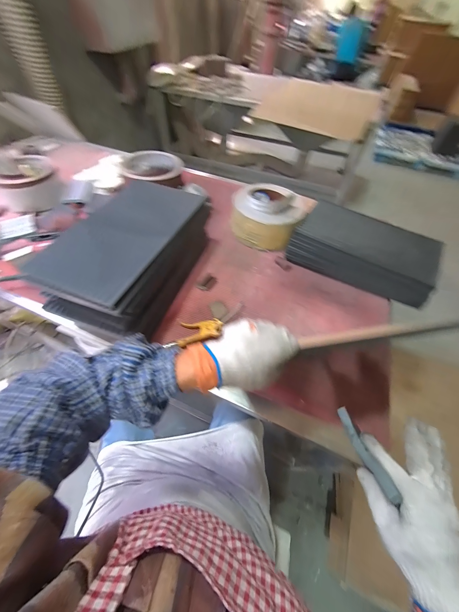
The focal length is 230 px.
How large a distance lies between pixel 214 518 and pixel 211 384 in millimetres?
236

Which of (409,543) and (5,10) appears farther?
(5,10)

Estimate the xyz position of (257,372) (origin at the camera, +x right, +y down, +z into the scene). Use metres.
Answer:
(0.035, 0.085, 0.289)

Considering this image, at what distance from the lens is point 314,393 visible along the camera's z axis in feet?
1.76

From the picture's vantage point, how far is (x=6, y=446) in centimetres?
19.1

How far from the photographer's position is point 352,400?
552 millimetres

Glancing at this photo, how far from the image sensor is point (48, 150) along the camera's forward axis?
1.25m

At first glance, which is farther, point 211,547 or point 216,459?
point 216,459

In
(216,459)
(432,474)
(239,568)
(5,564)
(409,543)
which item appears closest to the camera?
(5,564)

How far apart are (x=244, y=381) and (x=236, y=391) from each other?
273mm

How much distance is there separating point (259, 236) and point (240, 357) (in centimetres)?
60.8

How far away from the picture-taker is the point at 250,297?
70.0 cm

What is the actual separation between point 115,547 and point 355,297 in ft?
2.48

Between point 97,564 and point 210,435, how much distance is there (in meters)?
0.43

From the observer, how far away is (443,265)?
6.951 feet

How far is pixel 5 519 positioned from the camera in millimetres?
156

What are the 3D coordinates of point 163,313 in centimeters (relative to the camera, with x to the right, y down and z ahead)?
(-18.2, 2.1, 63.2)

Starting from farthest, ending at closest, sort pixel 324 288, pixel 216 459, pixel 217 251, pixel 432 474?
pixel 217 251 > pixel 324 288 > pixel 216 459 > pixel 432 474

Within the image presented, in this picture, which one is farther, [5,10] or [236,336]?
[5,10]

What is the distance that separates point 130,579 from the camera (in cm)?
17.8

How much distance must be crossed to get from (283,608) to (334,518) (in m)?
0.96

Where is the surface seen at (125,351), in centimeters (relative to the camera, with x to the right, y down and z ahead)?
(-12.0, 5.3, 26.4)

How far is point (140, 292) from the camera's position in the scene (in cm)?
49.3
